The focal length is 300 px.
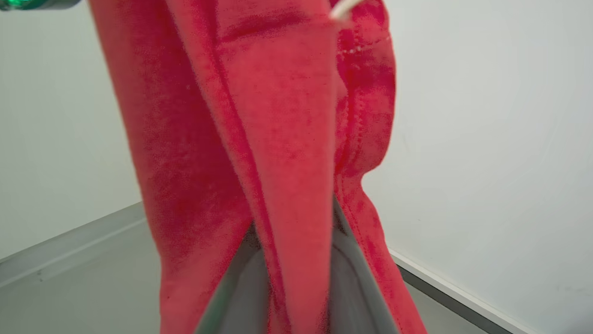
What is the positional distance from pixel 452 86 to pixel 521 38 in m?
0.127

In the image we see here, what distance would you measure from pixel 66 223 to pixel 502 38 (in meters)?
0.914

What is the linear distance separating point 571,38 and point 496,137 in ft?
0.590

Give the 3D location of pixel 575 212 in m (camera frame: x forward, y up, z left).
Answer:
(0.450, -0.076, -0.460)

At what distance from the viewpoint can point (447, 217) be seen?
62.8cm

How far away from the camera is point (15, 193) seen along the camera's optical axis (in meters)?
0.548

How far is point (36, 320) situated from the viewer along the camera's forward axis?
624 mm

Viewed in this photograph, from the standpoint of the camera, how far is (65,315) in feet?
2.187

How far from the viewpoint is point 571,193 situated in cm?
44.6

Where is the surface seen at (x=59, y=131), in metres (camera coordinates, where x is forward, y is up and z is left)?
(0.586, 0.071, 0.480)

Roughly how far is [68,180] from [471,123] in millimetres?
821

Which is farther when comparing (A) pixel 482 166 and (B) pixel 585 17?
(A) pixel 482 166

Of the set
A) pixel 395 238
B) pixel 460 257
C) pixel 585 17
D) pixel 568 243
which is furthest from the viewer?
pixel 395 238

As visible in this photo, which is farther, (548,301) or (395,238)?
(395,238)

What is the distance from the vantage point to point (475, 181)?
559mm

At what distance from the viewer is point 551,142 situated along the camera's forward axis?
17.62 inches

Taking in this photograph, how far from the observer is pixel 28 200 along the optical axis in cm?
56.7
